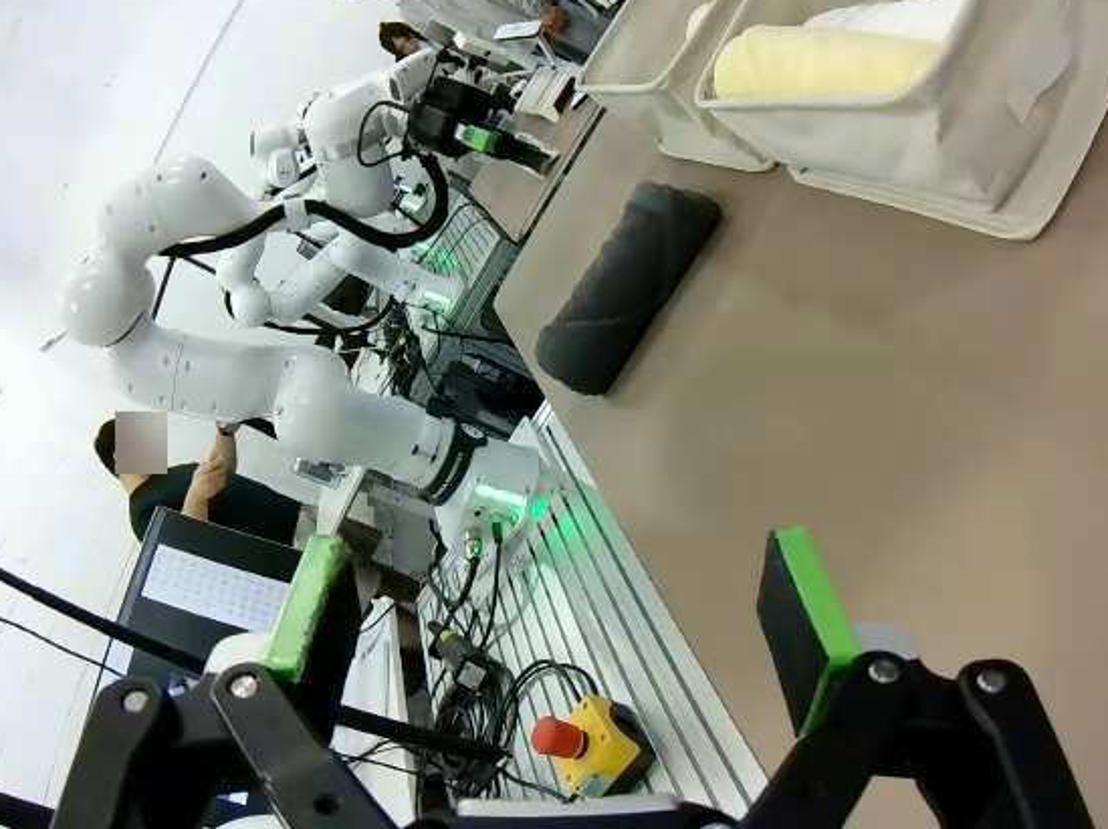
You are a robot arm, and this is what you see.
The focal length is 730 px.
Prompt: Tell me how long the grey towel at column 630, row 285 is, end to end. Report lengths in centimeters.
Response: 21.3 cm.

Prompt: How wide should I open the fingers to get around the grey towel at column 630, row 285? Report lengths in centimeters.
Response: 8.1 cm.

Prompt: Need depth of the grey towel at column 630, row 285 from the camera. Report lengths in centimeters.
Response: 66.2 cm.

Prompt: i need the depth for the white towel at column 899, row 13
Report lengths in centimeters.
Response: 42.4 cm.

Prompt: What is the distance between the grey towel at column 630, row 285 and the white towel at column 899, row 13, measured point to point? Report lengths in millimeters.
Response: 336 mm.

